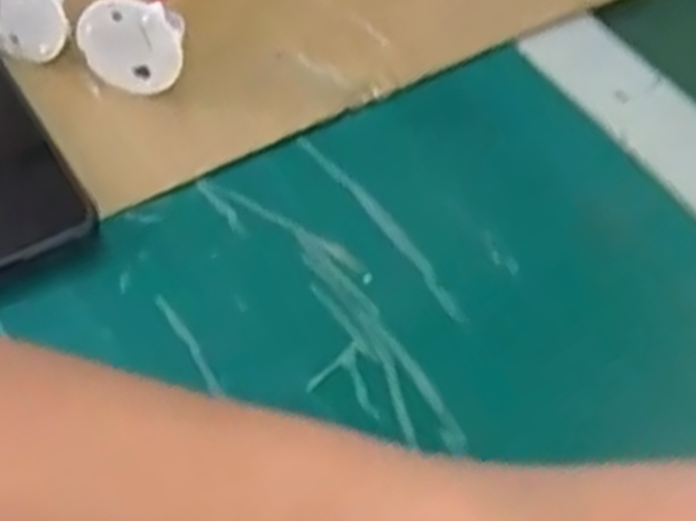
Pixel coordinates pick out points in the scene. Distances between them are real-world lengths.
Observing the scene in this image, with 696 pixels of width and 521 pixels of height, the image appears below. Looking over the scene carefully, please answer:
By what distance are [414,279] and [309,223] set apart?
40 millimetres

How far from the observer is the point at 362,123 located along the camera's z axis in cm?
41.9

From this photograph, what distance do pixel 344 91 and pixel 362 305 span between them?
9.3 cm

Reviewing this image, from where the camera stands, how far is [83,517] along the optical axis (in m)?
0.241

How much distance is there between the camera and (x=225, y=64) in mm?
422

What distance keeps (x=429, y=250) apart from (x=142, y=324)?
9.7 centimetres

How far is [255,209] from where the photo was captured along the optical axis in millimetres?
389

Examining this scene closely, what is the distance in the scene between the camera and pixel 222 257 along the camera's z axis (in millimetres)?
377

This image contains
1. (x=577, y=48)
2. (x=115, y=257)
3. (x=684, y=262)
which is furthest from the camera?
(x=577, y=48)

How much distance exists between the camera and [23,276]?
0.353 metres

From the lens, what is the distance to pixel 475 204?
0.402m

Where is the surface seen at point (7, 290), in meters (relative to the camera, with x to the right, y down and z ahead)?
(-0.105, 0.010, 0.351)

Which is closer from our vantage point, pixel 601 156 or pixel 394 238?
pixel 394 238

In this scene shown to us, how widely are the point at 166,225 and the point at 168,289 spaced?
0.086ft

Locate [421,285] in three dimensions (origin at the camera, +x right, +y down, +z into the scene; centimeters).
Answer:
(2.3, 0.8, 37.7)

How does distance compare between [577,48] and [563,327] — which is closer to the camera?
[563,327]

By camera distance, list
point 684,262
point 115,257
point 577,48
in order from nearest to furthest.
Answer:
point 115,257 → point 684,262 → point 577,48

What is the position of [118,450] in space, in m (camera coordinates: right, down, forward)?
(-0.049, 0.041, 0.249)

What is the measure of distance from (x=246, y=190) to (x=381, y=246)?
5.0 cm

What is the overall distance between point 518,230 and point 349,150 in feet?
0.210

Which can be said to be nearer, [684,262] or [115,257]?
[115,257]

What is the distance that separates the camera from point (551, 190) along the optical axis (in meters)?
0.412

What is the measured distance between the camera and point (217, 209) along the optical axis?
386 millimetres
